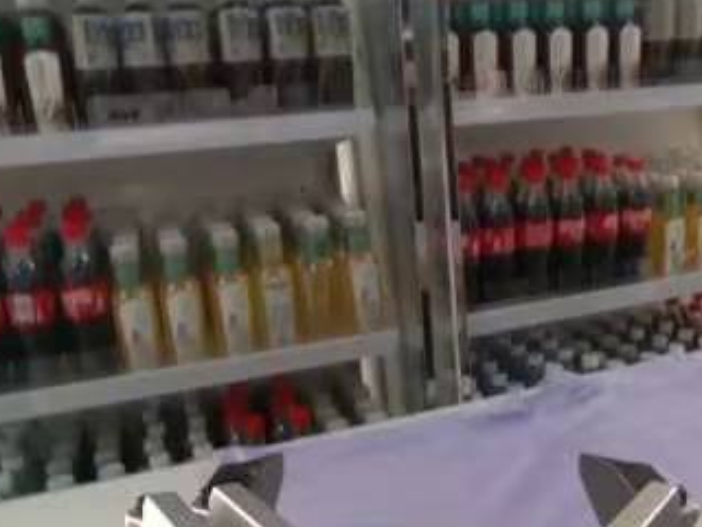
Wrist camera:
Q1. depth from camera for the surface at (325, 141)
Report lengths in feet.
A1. 4.9 feet.

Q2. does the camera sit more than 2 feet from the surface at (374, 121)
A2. Yes.

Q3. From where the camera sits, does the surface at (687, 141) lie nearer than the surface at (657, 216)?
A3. No.

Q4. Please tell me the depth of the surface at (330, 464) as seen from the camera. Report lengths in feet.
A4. 1.9 feet.

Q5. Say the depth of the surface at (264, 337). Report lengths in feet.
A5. 3.8 feet.

